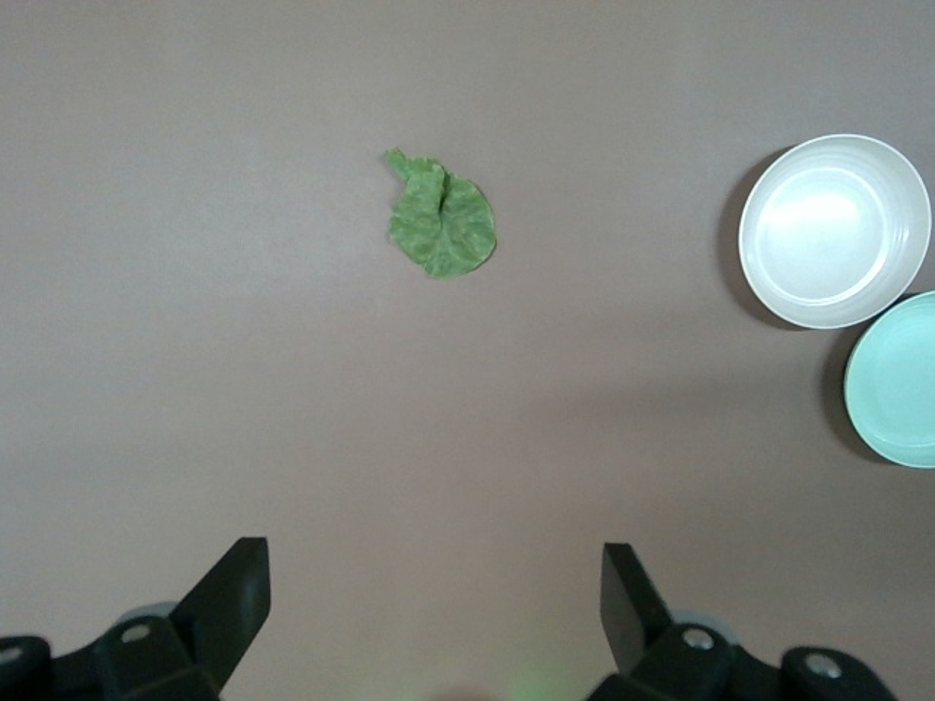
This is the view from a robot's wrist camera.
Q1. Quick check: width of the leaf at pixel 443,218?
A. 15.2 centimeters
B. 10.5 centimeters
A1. B

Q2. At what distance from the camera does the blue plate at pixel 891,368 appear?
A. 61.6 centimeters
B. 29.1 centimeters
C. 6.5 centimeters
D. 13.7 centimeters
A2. A

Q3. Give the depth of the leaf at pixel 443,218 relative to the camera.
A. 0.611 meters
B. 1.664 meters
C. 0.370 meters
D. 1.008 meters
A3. A

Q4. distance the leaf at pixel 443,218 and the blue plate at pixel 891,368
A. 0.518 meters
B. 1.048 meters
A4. A

